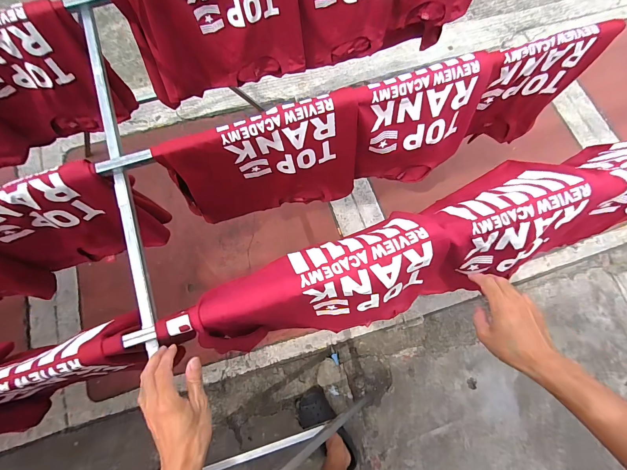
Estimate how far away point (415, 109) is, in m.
0.707
